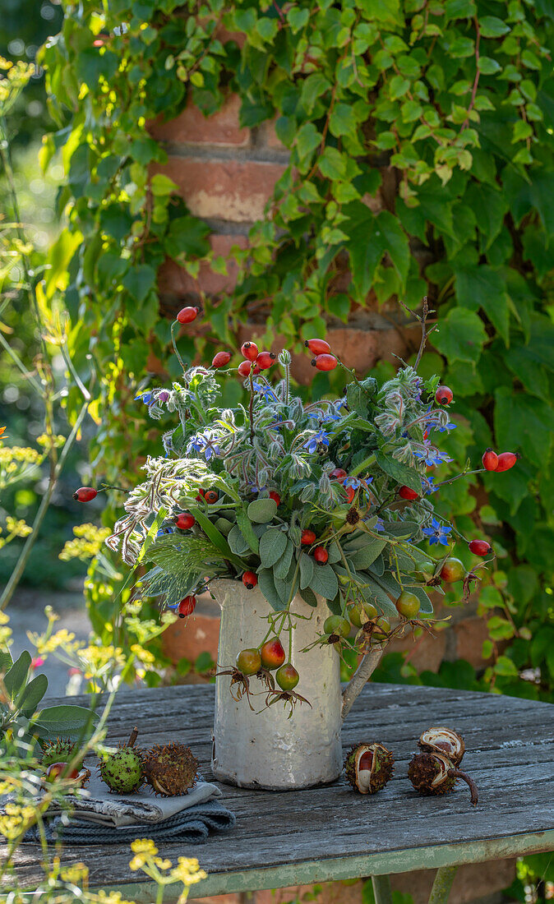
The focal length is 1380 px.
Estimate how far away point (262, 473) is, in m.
1.131
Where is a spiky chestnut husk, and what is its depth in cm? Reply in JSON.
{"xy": [437, 775], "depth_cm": 115.6}
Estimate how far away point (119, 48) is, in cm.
176.9
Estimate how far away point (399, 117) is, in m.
1.651
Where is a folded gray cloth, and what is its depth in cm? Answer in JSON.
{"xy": [136, 815], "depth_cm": 108.4}
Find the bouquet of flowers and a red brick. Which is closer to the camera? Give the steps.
Bouquet of flowers: at (297, 500), depth ≈ 117.3 cm
Red brick: at (223, 186), depth ≈ 176.7 cm
Compare the depths: 117.3 < 176.7
Closer: bouquet of flowers
